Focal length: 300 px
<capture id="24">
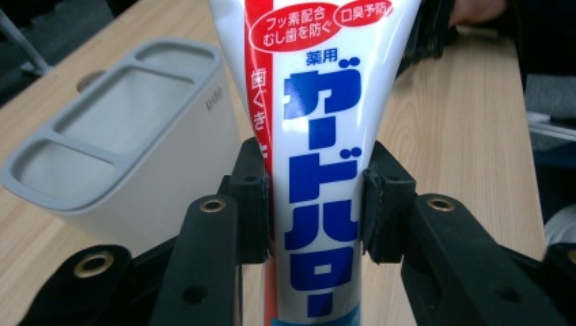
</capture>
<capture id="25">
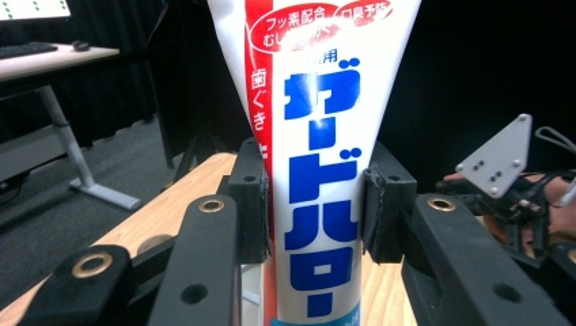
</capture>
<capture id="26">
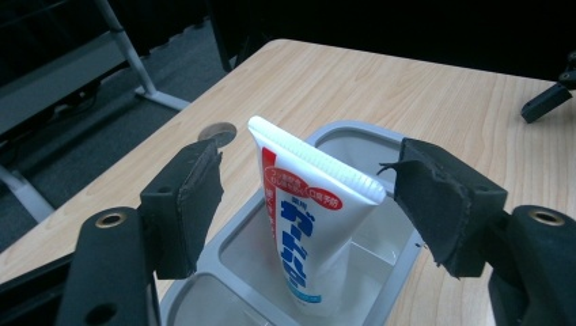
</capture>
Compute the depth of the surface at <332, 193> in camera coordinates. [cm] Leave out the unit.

10.0

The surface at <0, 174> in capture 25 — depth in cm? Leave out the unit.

120.4

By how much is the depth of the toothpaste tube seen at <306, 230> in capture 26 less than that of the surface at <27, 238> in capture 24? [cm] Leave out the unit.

14.2

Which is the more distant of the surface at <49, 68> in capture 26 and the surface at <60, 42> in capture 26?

surface at <60, 42> in capture 26

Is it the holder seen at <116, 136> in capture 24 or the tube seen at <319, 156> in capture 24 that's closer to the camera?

tube

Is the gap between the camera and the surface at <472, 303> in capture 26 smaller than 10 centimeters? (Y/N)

N

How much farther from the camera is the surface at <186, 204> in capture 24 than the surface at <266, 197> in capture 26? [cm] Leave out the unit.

8.5

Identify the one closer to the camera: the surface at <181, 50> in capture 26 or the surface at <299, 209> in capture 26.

surface at <299, 209> in capture 26

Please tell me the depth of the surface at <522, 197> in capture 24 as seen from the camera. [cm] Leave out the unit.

25.6

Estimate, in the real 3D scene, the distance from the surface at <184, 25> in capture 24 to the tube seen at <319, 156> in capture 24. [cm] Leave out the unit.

46.9

